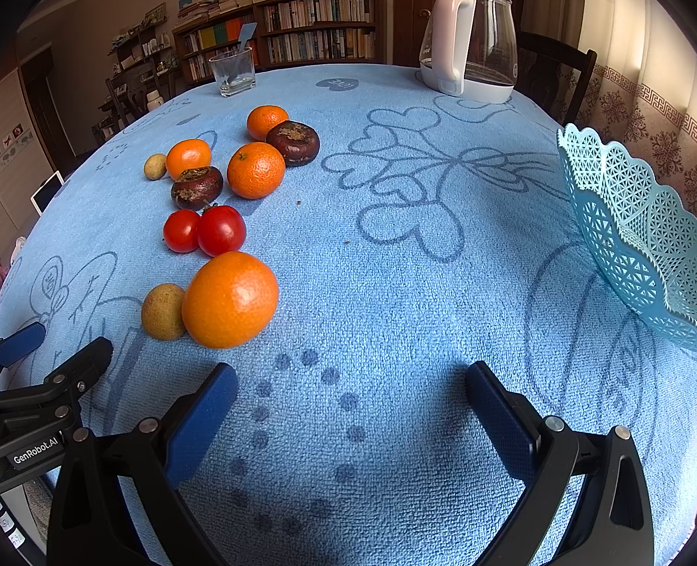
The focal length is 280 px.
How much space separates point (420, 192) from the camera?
0.564ft

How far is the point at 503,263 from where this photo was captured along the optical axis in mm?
137

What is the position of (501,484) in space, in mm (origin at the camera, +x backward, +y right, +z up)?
(-74, 58, -76)

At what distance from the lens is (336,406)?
0.101 metres

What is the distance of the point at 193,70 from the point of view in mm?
1550

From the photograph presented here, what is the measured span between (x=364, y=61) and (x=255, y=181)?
5.954 ft

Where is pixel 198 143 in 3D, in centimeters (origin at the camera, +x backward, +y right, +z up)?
(-19.0, -12.6, 11.8)

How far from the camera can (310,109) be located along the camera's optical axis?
0.264 meters

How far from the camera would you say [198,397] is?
2.99 inches

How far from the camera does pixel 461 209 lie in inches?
6.36

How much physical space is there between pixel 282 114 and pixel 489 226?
0.637 ft

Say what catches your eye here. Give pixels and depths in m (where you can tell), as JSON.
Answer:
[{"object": "clear kettle", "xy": [470, 48]}, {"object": "light-blue lattice basket", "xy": [634, 234]}, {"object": "dark brown fruit", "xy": [197, 187], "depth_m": 0.165}, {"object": "large orange", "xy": [230, 299], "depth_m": 0.098}, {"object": "blue tablecloth", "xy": [397, 307], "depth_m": 0.125}, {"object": "brown kiwi", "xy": [162, 311], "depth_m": 0.107}]

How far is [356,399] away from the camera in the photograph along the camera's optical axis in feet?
0.336

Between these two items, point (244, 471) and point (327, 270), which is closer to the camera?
point (244, 471)

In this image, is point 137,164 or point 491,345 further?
point 137,164

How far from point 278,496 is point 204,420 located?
0.126 feet

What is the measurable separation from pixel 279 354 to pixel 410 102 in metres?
0.301

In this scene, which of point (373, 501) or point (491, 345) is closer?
point (373, 501)
